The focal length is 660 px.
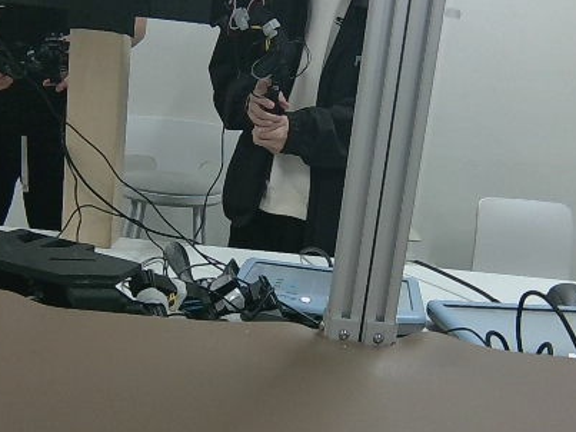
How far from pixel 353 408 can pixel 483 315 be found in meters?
0.555

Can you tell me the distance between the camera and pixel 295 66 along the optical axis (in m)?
1.491

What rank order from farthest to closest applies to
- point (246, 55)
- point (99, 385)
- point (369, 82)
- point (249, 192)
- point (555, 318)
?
point (249, 192) > point (246, 55) > point (555, 318) > point (369, 82) > point (99, 385)

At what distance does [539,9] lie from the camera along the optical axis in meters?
2.492

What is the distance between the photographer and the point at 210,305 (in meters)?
0.867

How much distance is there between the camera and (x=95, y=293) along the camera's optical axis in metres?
0.660

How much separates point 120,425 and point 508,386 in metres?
0.335

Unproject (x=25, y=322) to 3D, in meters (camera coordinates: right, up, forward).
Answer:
(-0.238, -0.096, 0.589)

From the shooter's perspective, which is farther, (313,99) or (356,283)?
(313,99)

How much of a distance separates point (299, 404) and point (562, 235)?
1.938 m

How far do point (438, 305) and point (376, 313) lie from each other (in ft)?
1.378

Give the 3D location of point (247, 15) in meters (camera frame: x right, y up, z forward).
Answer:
(-0.073, 0.365, 1.207)

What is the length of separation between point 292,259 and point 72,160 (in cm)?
44.8

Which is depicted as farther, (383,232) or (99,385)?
(383,232)

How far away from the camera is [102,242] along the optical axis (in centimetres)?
122.1

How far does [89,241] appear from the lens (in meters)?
1.220

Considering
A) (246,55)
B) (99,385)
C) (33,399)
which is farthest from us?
(246,55)

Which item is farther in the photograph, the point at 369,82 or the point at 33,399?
the point at 369,82

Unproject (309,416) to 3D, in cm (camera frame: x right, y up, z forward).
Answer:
(1.6, -14.7, 48.8)

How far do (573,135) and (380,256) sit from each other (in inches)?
88.25

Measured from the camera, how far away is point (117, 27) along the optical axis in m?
1.159

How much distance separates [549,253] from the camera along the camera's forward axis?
221.6cm

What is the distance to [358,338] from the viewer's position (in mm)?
631
